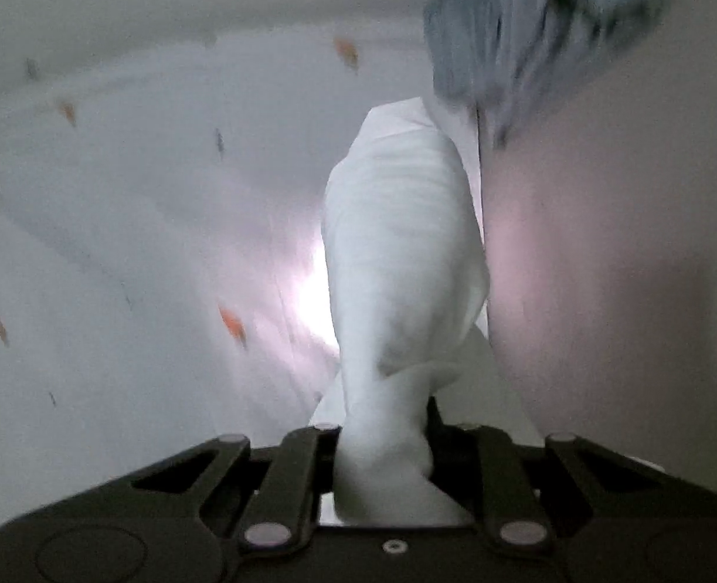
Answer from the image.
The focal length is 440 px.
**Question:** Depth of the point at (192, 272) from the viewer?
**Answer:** ~67.6 cm

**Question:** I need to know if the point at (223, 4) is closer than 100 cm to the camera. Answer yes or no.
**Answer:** yes

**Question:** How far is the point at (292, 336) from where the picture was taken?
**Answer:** ~68.0 cm

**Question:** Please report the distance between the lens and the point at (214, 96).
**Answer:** ~65.5 cm

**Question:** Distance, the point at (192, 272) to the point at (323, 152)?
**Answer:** ~28.6 cm

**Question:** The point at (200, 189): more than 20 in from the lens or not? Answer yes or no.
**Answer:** yes

